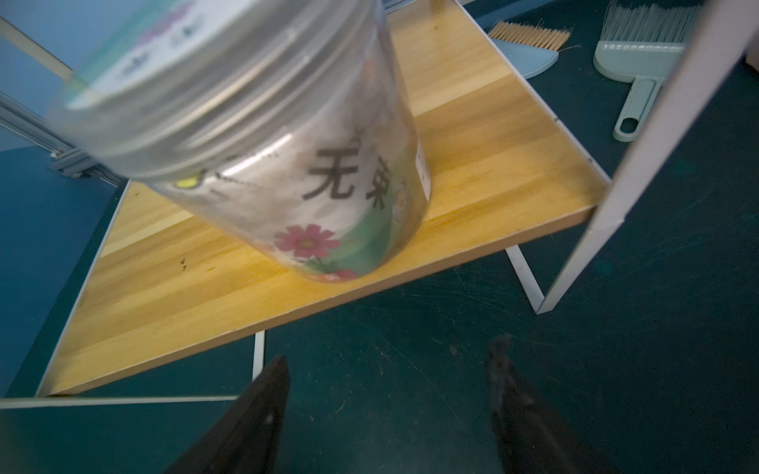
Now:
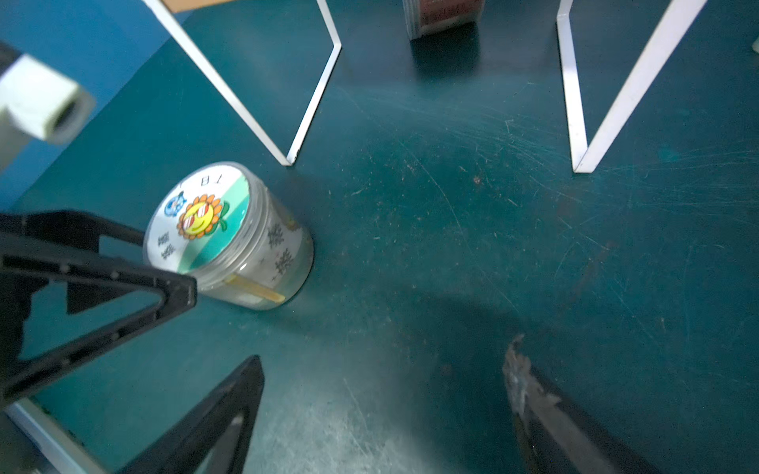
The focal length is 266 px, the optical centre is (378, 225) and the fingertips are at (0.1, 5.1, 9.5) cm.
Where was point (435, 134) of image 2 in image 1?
[394, 304]
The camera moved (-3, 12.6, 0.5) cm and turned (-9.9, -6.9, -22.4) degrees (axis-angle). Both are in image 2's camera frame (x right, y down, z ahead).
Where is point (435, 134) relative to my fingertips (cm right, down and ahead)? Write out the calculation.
Same point in image 1: (394, 304)
Lens distortion: small, but non-square pixels can throw off triangulation
Depth: about 28.0 cm
Right of the camera: about 5.9 cm
Down from the camera: about -8.9 cm
From the fingertips = (right, down, depth) - fingertips = (5.9, -8.9, 28.0) - (0.1, 5.1, 9.5) = (5.8, -14.0, 18.5) cm
Between the fingers? no
